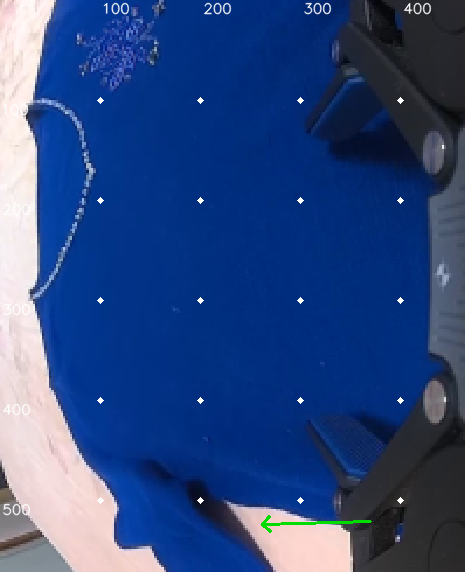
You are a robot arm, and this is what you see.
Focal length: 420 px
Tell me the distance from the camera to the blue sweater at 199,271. ~22.1 cm
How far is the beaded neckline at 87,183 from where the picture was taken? ~29.9 cm
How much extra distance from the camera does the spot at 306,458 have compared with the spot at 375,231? ~2.8 cm
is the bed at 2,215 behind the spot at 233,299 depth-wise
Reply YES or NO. YES
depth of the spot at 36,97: ~36.6 cm
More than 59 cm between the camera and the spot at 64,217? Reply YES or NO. NO
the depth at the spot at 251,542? ~23.2 cm
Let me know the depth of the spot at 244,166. ~19.2 cm
